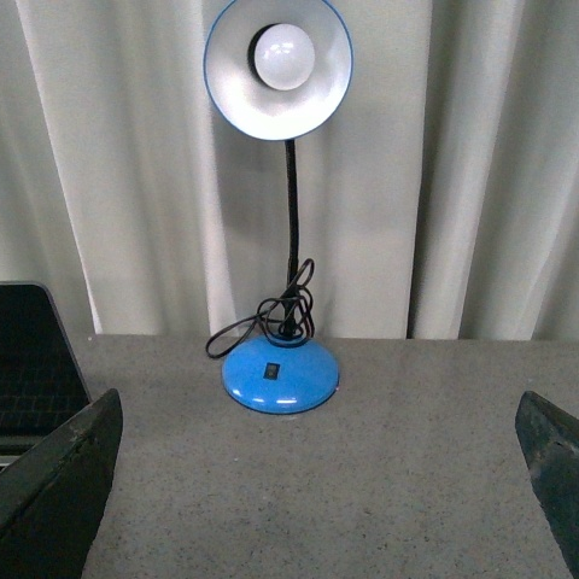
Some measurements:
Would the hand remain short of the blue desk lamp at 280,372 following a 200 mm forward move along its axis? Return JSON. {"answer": true}
